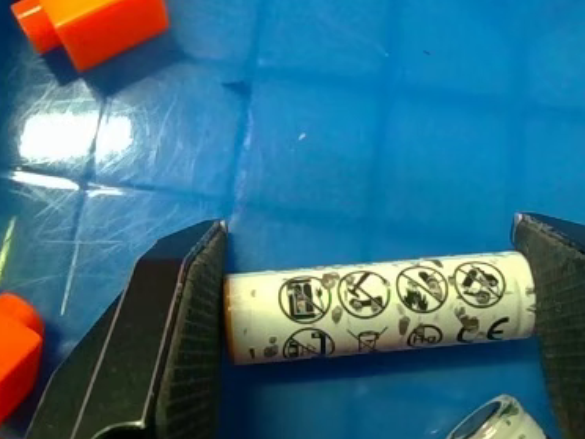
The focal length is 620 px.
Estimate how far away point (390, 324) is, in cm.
9.6
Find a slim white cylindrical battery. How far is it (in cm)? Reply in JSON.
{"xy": [453, 299], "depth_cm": 9.5}
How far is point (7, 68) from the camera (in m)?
0.111
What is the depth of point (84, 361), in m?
0.069
